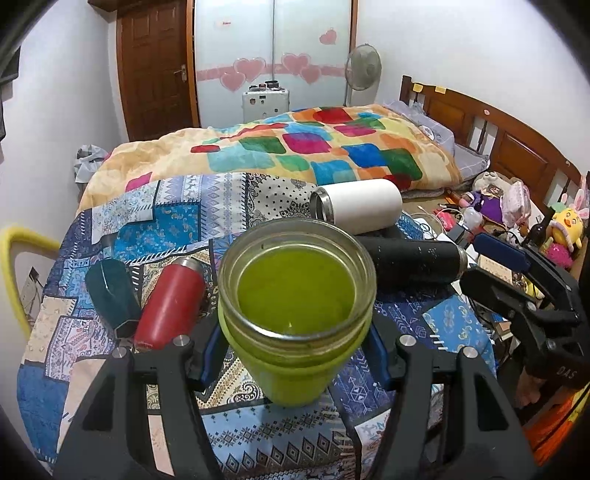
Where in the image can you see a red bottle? (x=169, y=302)
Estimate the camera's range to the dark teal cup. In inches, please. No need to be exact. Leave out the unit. 8
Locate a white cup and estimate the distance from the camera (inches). (x=358, y=204), 12 inches
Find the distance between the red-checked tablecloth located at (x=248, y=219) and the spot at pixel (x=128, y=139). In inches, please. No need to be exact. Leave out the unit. No red-checked tablecloth visible.
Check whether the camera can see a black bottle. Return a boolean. True
